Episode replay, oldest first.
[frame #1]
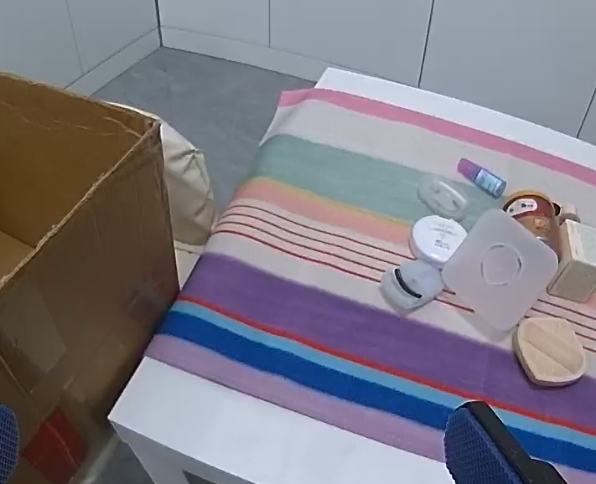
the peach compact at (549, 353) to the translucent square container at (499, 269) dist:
81 millimetres
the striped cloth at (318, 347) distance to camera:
392 millimetres
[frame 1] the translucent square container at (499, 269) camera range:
400 millimetres
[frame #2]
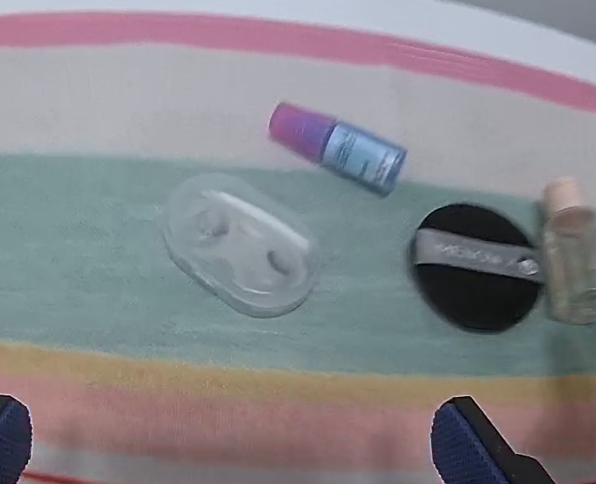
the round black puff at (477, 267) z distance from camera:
180 millimetres
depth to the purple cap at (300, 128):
207 millimetres
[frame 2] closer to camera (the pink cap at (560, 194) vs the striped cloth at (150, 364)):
the striped cloth
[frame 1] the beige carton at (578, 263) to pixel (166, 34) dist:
1592 millimetres
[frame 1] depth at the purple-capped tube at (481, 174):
524 millimetres
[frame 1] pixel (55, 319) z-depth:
256 millimetres
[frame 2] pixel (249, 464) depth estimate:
143 millimetres
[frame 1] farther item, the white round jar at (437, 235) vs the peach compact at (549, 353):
the white round jar
